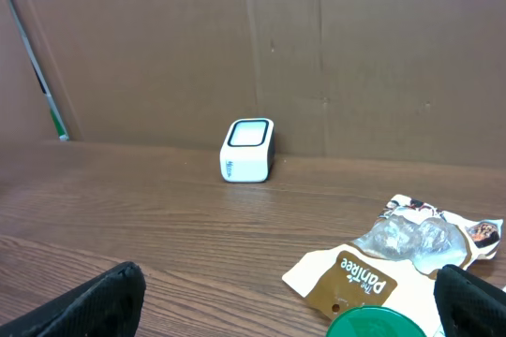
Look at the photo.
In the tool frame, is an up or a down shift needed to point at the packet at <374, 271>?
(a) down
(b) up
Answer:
a
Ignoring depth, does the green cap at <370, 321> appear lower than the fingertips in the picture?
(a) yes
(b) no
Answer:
a
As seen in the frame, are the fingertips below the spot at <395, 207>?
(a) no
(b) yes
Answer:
b
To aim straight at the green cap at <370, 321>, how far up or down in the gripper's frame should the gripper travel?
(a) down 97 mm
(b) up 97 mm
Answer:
a
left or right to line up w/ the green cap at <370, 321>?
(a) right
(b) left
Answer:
a
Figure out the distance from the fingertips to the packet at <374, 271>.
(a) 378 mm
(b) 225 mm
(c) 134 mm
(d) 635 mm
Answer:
b
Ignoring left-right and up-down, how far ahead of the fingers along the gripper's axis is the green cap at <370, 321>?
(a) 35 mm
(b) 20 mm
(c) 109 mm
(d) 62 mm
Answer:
d
